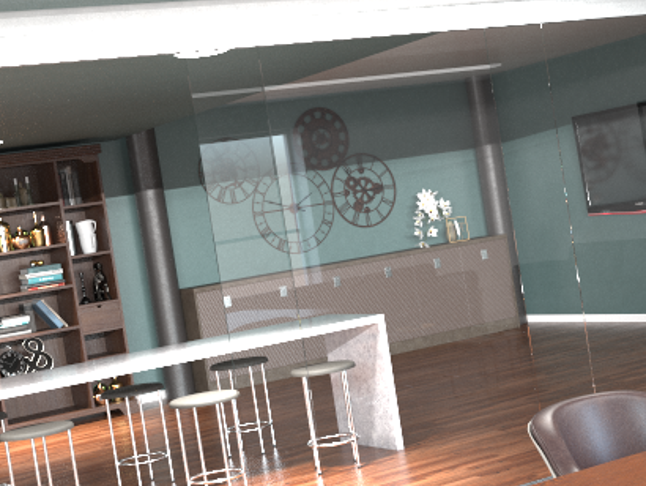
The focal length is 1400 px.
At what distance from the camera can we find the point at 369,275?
203 inches

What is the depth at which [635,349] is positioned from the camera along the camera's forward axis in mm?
5718

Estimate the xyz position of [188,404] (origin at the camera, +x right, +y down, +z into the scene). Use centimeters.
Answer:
(-60, 72, 627)

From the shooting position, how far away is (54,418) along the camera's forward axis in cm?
1003

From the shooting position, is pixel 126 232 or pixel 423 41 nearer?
pixel 423 41

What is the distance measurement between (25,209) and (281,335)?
217 inches

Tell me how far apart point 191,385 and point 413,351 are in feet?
19.1

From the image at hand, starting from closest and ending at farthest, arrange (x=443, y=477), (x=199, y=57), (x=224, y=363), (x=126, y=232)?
(x=199, y=57) < (x=443, y=477) < (x=224, y=363) < (x=126, y=232)

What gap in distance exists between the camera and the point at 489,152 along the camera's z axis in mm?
5423

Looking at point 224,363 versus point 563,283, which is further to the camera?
point 224,363

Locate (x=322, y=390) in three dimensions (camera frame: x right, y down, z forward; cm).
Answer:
(0, 53, 503)

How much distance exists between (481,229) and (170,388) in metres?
5.80

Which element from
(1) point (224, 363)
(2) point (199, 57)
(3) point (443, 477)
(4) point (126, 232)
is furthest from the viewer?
(4) point (126, 232)

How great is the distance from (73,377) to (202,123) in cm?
192

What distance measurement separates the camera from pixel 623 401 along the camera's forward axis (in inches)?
124

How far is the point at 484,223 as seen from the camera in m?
5.40

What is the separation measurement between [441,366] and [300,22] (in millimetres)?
1386

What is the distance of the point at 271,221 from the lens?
4980mm

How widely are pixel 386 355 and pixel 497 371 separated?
0.50 metres

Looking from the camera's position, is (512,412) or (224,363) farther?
(224,363)

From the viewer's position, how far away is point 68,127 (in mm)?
9037

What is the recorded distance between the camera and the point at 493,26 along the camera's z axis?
5.44m

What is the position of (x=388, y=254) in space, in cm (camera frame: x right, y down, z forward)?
(24, 4, 519)
